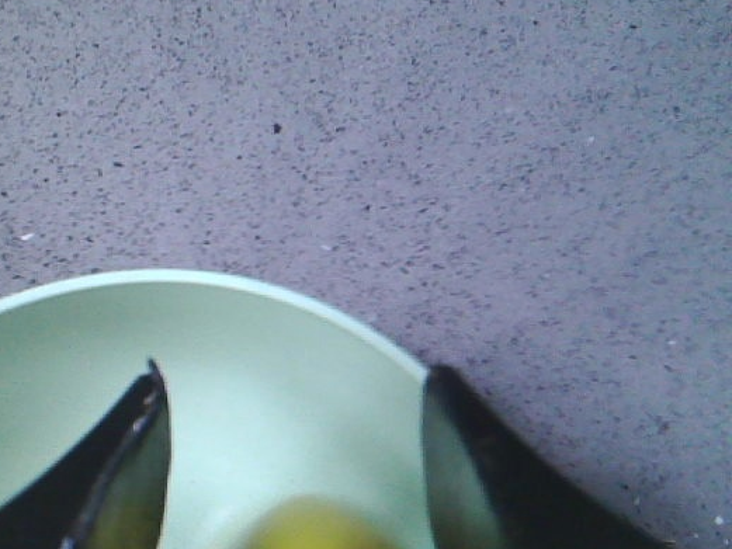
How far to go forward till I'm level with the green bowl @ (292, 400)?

That'd be 8.0cm.

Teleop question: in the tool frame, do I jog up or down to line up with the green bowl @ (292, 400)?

The gripper should go down.

